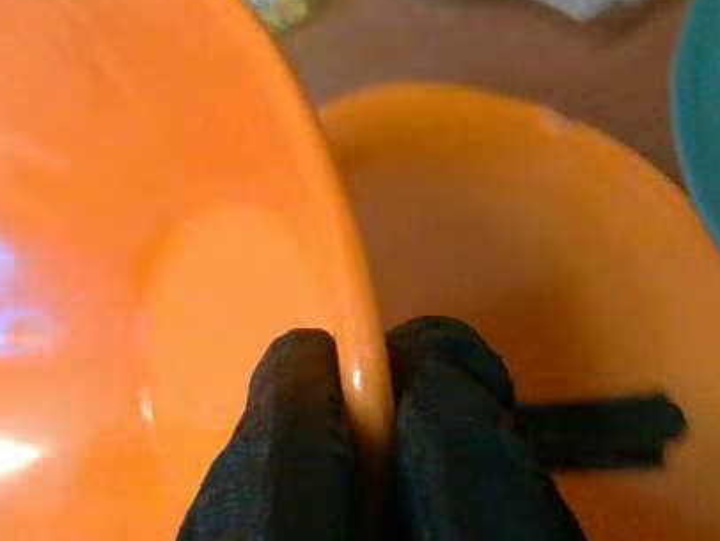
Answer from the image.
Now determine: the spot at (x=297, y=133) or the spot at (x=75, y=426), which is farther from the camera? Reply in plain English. The spot at (x=75, y=426) is farther.
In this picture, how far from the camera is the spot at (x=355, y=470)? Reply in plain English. I'd estimate 68 mm.
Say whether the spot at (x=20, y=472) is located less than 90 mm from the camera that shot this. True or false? false
